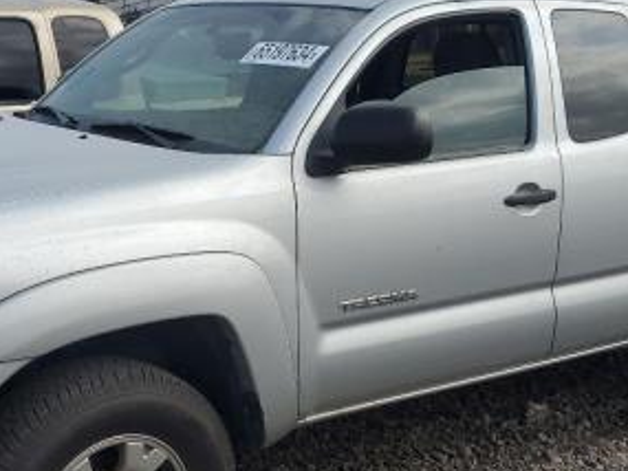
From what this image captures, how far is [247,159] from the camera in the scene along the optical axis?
3184 millimetres

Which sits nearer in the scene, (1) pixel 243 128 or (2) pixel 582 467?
(1) pixel 243 128

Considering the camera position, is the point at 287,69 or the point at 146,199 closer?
the point at 146,199

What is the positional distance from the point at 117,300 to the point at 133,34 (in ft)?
5.69

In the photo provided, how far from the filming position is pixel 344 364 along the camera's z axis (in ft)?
11.0

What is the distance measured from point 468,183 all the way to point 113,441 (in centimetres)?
143

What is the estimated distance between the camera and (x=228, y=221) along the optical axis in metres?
3.05

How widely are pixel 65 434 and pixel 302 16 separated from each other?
170 cm

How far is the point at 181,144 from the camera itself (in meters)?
3.35

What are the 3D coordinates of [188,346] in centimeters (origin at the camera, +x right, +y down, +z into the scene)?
(-36, 32, 319)

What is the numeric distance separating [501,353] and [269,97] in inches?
46.5

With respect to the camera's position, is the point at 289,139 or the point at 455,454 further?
the point at 455,454

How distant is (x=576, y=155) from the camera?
390 cm

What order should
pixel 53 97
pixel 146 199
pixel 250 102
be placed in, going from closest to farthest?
pixel 146 199 → pixel 250 102 → pixel 53 97

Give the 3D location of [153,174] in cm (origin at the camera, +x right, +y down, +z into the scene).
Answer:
(-44, -17, 305)

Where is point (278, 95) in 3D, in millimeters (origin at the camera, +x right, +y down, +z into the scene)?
(-109, -429, 3422)

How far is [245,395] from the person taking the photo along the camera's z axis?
10.4 feet

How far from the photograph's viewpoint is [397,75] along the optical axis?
12.3 ft

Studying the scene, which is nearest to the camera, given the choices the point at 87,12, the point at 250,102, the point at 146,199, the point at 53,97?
the point at 146,199

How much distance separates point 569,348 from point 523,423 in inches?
29.8

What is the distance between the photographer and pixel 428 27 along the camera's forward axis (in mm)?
3763

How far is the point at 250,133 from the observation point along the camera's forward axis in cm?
334

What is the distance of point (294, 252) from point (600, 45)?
5.46 ft
